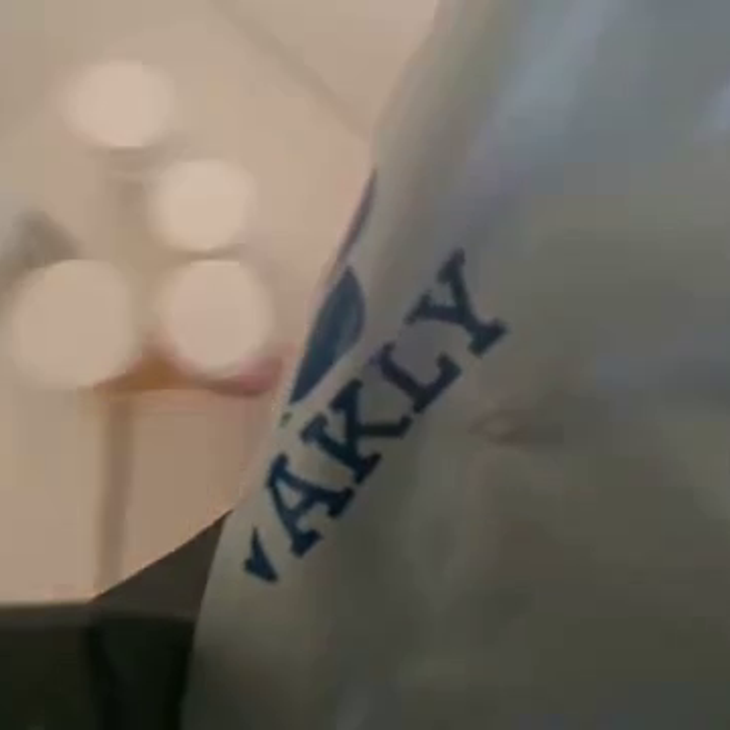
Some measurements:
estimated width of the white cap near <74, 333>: 5 centimeters
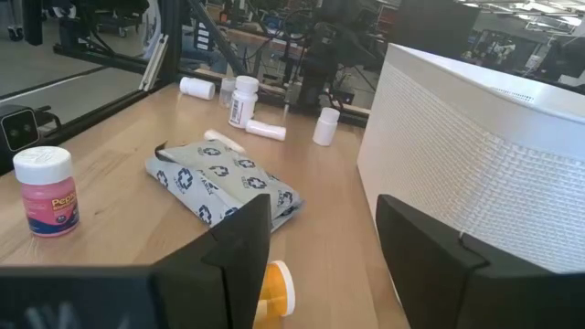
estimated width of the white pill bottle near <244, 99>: 4 centimeters
